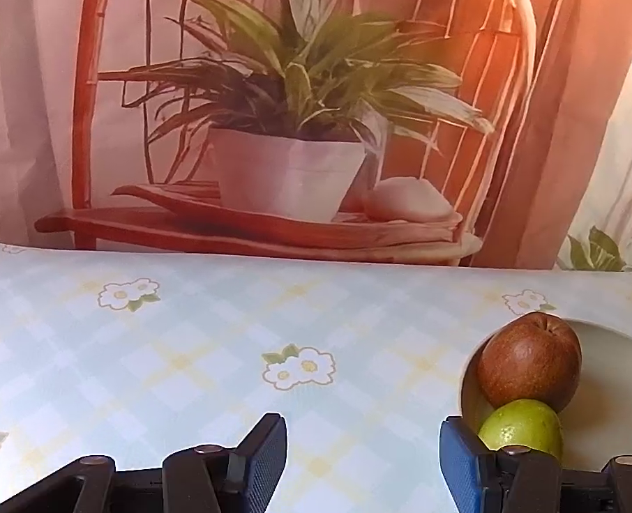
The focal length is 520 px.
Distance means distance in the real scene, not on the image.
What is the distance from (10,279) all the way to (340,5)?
0.339m

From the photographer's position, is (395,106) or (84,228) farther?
(84,228)

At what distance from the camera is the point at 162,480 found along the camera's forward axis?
8.7cm

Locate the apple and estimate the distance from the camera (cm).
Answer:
(529, 358), 26.4 cm

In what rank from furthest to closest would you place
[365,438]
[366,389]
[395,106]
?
[395,106] → [366,389] → [365,438]

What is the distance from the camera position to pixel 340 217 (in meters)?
0.501

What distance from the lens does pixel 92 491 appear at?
0.258 feet

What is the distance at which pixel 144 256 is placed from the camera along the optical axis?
412 millimetres

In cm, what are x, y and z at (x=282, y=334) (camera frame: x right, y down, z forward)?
(-2.2, 5.1, 34.1)

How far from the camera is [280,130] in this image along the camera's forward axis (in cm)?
45.3

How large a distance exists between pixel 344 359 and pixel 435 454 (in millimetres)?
87

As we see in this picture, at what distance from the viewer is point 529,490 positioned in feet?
0.257

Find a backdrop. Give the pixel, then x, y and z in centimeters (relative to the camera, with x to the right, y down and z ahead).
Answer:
(301,41), at (-1.4, -18.0, 41.1)

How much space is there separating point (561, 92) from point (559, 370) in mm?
311

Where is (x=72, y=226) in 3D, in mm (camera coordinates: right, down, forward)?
(-250, -35, 495)

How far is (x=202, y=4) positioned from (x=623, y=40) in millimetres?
391

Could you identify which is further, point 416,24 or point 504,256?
point 504,256

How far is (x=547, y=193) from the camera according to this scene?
522mm

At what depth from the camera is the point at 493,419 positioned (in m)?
0.242
